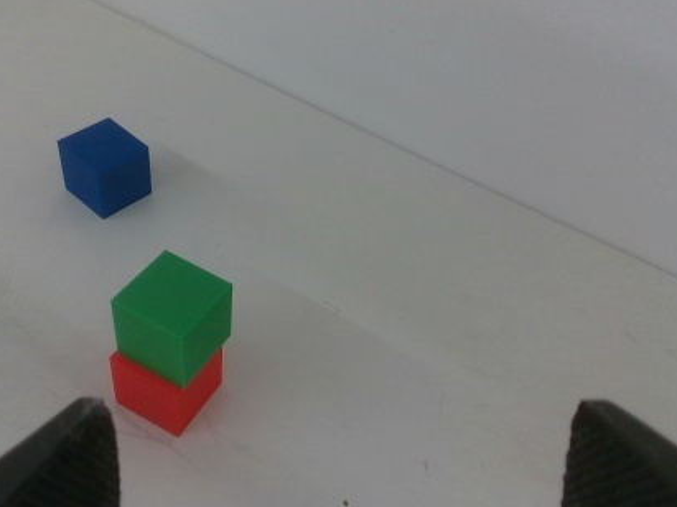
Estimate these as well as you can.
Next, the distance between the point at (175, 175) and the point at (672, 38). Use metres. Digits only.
0.41

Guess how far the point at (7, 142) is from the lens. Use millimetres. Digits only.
666

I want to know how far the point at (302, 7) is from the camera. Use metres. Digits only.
0.71

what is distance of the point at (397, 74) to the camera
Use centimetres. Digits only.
69

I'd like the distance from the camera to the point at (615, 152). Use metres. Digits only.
0.63

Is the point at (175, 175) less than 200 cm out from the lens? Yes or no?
yes

